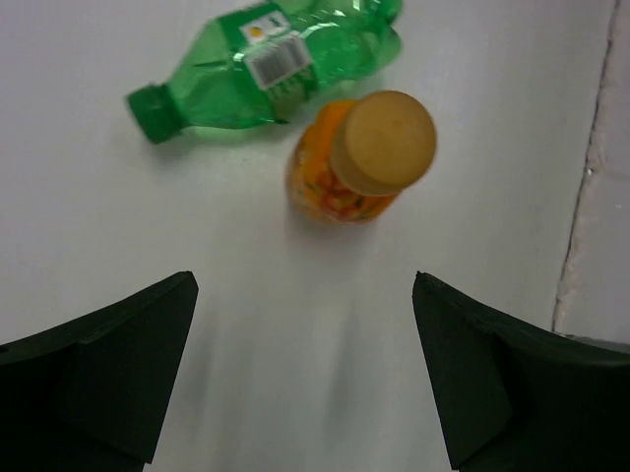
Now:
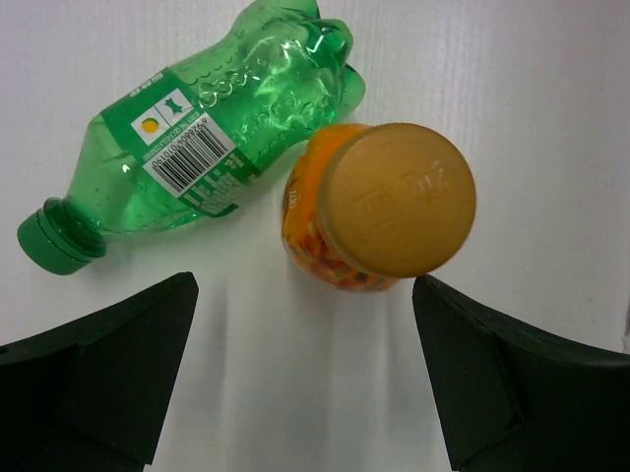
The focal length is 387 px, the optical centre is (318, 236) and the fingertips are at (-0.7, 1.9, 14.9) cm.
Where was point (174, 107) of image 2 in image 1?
[274, 22]
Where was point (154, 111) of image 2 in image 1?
[259, 22]
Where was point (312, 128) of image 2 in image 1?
[354, 74]
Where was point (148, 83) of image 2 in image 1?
[256, 5]
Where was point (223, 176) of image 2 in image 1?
[296, 83]
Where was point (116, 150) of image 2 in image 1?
[226, 44]
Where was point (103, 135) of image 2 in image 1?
[218, 31]
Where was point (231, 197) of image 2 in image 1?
[292, 105]
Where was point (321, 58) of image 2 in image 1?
[371, 23]
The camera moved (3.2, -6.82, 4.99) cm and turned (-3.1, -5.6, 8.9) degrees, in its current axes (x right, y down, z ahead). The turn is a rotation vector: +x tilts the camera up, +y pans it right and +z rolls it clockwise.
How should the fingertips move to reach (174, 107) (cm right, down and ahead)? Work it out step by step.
In image 1: (274, 22)
Lens distortion: small
With the camera's turn undone = (274, 22) rotated by (3.1, 5.6, -8.9) degrees = (276, 3)
Disparity in y = 3 − 107 = -104 px
Pixels from centre = 3 − 236 = -233 px
Depth = (focal length × move down − pixels from centre × move ahead) ÷ disparity = (387 × (-6.82) − (-233) × 4.99) ÷ (-104) = (-2639.34 − (-1162.67)) ÷ (-104) = -1476.67 ÷ (-104) = 14.2 cm
Right of the camera = (x − centre x) × depth ÷ focal length = (174 − 318) × 14.2 ÷ 387 = -5.3 cm
Down from the camera = (y − centre y) × depth ÷ focal length = (107 − 236) × 14.2 ÷ 387 = -4.7 cm
Offset = (right, down, depth) − fingertips = (-5.3, -4.7, 14.2) − (-0.7, 1.9, 14.9) = (-4.6, -6.6, -0.7) cm
If I closed now, would that point be between the fingertips? no
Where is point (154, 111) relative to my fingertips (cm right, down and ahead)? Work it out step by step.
In image 1: (259, 22)
Lens distortion: small
With the camera's turn undone = (259, 22) rotated by (3.1, 5.6, -8.9) degrees = (261, 6)
Disparity in x = 261 − 154 = 107 px
Pixels from centre = 261 − 318 = -57 px
Depth = (focal length × move right − pixels from centre × move ahead) ÷ disparity = (387 × 3.2 − (-57) × 4.99) ÷ 107 = (1238.4 − (-284.43)) ÷ 107 = 1522.83 ÷ 107 = 14.2 cm
Right of the camera = (x − centre x) × depth ÷ focal length = (154 − 318) × 14.2 ÷ 387 = -6.0 cm
Down from the camera = (y − centre y) × depth ÷ focal length = (111 − 236) × 14.2 ÷ 387 = -4.6 cm
Offset = (right, down, depth) − fingertips = (-6.0, -4.6, 14.2) − (-0.7, 1.9, 14.9) = (-5.3, -6.5, -0.7) cm
If I closed now, would that point be between the fingertips? no
